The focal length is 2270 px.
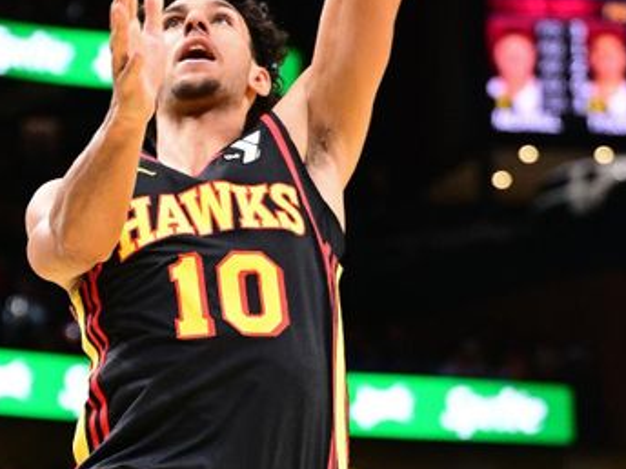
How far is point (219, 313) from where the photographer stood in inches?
182

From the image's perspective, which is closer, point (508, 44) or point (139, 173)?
point (139, 173)

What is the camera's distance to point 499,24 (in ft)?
59.6

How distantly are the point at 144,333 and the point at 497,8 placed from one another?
13.9 m

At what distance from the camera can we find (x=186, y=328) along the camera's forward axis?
4616 mm

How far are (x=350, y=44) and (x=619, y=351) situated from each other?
19.8 m

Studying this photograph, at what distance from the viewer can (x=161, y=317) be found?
4640 mm

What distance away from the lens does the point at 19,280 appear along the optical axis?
23.3 meters

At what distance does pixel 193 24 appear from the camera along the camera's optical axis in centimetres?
507

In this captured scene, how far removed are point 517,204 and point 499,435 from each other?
6.39 meters

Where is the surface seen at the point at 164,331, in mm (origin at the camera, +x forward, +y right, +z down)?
(4625, -302, 199)

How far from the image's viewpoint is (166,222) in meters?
4.74

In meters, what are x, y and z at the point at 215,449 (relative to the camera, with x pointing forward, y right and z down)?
(4.50, -0.19, 0.43)

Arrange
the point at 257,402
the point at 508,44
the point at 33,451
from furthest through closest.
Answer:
the point at 33,451 > the point at 508,44 > the point at 257,402

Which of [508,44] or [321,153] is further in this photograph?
[508,44]

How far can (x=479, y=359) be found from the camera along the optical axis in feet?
77.3

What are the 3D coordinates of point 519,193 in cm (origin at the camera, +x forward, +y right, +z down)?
(2926, 263, -52)

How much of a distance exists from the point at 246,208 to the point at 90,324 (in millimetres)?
411

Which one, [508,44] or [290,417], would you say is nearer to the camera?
[290,417]

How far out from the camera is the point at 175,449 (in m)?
4.50

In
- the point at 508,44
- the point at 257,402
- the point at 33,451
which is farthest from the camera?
the point at 33,451

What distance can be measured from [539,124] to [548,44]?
0.70 m

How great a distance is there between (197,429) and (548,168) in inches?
941
